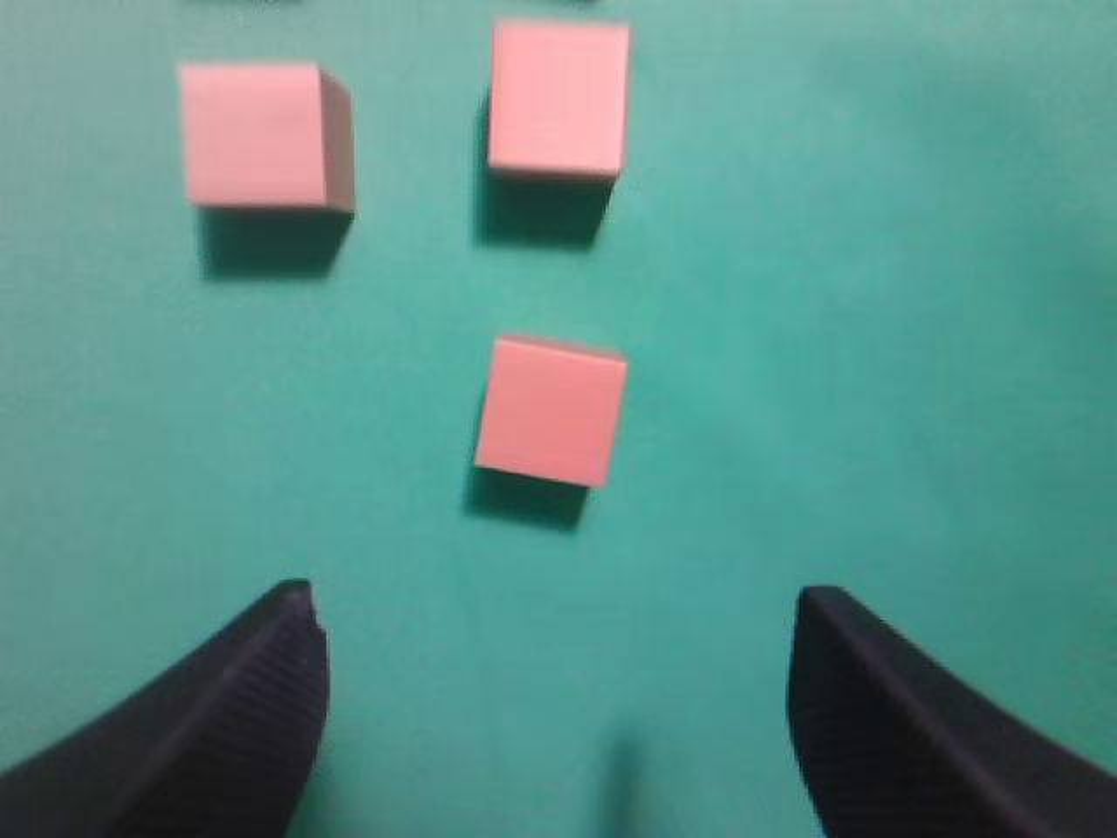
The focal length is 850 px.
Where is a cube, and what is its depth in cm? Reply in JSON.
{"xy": [552, 400], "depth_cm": 19.1}
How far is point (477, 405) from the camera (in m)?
0.221
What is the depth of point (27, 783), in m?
0.070
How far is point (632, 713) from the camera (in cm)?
23.1
